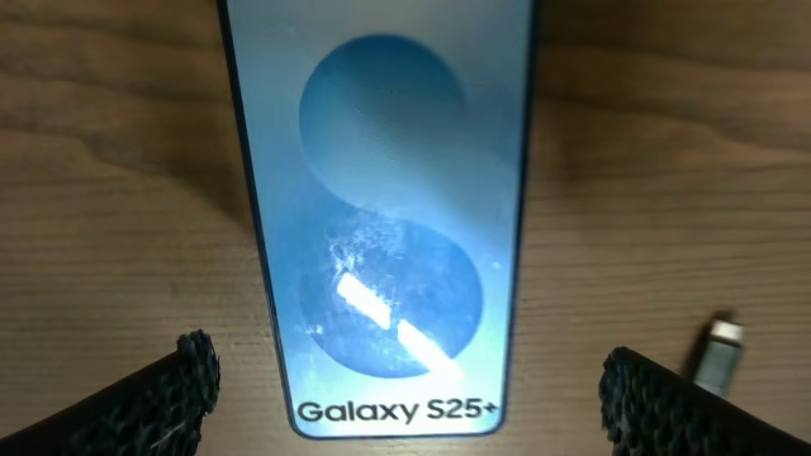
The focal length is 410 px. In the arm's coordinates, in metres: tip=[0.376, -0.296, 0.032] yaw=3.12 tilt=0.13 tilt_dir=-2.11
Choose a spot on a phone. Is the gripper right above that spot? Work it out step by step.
Phone: pixel (399, 393)
Where the gripper would land: (398, 308)
Offset right in the image ≈ 0.001 m
Offset up in the image ≈ -0.033 m
Image right, in the arm's axes = (cos(yaw), sin(yaw)) = (cos(3.12), sin(3.12)) = (-1.000, 0.022)
Image up, in the arm's axes = (-sin(yaw), cos(yaw)) = (-0.022, -1.000)
Move = offset right × image right + offset up × image up = 0.001 × (-1.000, 0.022) + (-0.033) × (-0.022, -1.000) = (0.000, 0.033) m
Target = tip + move = (0.376, -0.296) + (0.000, 0.033) = (0.376, -0.263) m
Distance to move = √(0.000² + 0.033²) = 0.033 m
Lined up (within 0.02 m)? 0.033 ≥ 0.02, so no
